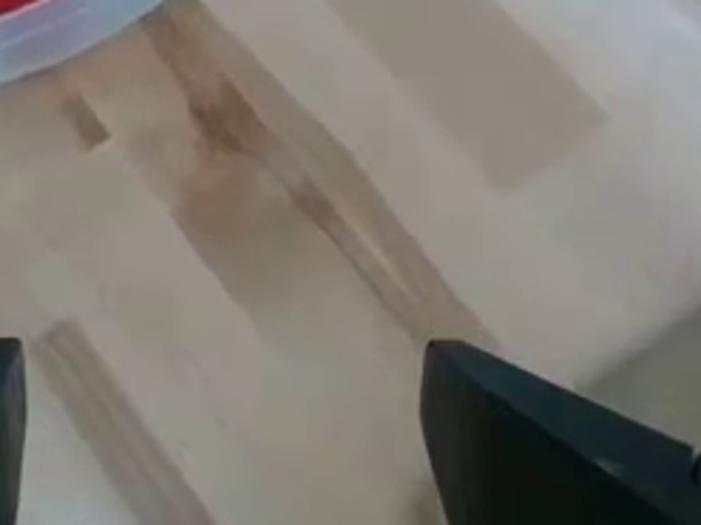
Q: How far off is the point at (100, 472) from whoever took this picture in m? Number only.
A: 0.277
Q: The point at (200, 168) is how far from the camera in m? Number only.
A: 0.306
Q: If you measured straight from the point at (7, 214) to the point at (200, 168) with a ruler, what would you get in m? Number only.
A: 0.067
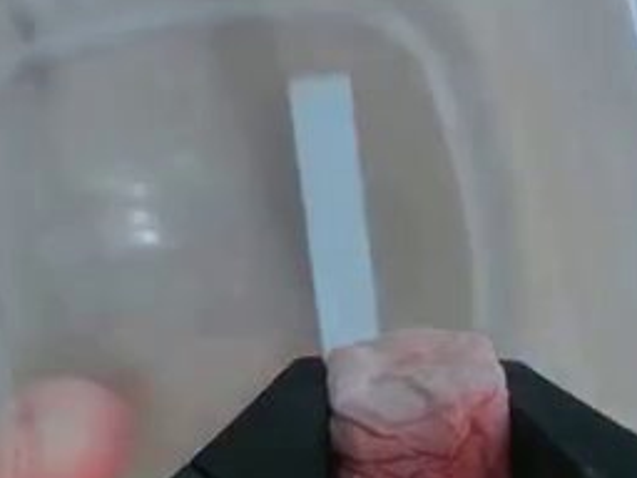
Q: How far off is the point at (120, 230) from whoever took this picture in m? Number only.
A: 0.173
Q: The point at (464, 474) is how far from the camera in m? Number only.
A: 0.087
Q: If you measured straight from the point at (466, 439) to the point at (120, 230) with a ruler, what would you get in m? Number only.
A: 0.106
